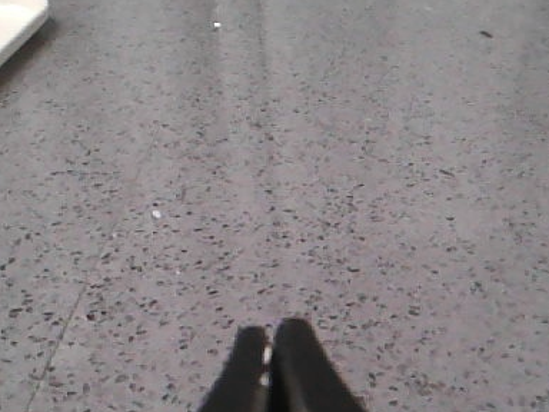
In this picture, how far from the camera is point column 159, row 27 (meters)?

Around 0.411 m.

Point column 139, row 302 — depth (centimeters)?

I'd say 21.5 cm.

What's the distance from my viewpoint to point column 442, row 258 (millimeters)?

The depth is 239 mm.

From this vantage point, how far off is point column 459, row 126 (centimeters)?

Roughly 32.1 cm.

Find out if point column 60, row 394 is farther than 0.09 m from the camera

Yep

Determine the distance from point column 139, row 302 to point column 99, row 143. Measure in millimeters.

Just about 102 mm.

